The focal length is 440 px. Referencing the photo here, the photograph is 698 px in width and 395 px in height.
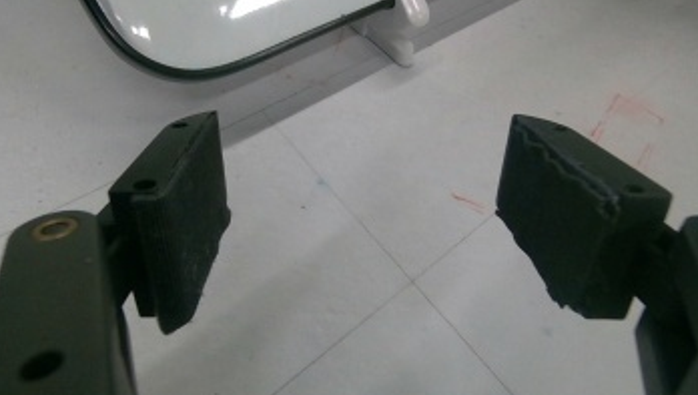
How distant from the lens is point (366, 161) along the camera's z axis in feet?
0.569

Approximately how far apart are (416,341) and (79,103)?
156 millimetres

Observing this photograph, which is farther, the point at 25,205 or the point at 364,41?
the point at 364,41

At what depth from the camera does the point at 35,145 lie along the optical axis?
0.157m

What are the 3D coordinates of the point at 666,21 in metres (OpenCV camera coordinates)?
(0.189, -0.105, 0.260)

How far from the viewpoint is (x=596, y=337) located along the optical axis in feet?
0.486

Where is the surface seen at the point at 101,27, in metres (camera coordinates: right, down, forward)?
(-0.076, -0.052, 0.129)

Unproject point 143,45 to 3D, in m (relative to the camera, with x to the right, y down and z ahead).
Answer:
(-0.065, -0.049, 0.135)

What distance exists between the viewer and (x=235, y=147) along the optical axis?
6.61 inches

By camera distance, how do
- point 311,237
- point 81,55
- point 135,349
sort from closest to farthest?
point 135,349, point 311,237, point 81,55

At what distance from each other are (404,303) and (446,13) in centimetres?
16.5

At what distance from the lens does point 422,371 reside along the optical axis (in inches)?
5.27

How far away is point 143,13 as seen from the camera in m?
0.134

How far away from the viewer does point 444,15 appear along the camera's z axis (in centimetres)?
23.2

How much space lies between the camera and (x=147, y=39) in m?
0.135

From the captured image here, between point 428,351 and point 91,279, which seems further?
point 428,351

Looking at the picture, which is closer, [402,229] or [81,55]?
[402,229]

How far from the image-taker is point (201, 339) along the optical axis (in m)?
0.129

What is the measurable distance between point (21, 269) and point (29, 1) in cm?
19.5

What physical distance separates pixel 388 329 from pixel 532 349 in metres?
0.048

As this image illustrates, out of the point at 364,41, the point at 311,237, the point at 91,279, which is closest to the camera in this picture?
the point at 91,279

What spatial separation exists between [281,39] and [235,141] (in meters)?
0.043

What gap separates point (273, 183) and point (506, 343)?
9.6cm
